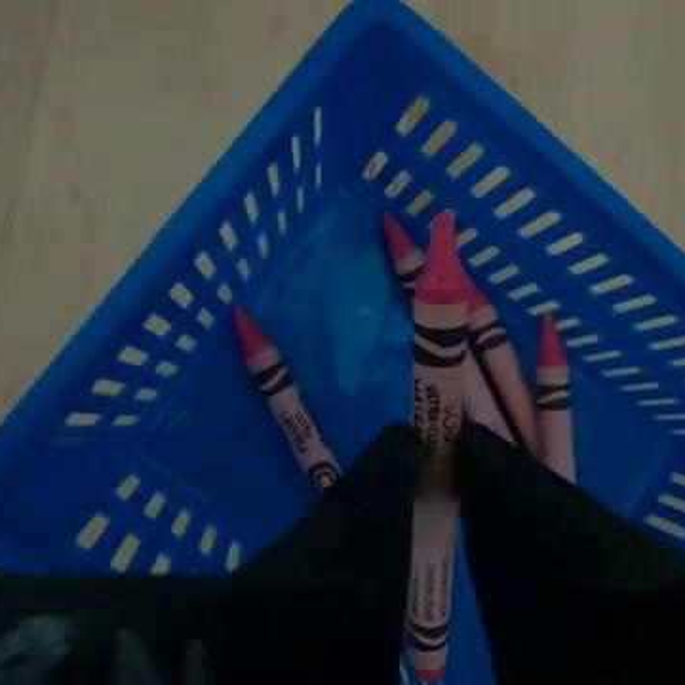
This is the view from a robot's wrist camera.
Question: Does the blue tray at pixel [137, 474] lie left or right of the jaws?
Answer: left

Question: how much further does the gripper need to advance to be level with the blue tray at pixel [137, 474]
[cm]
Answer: 2.3

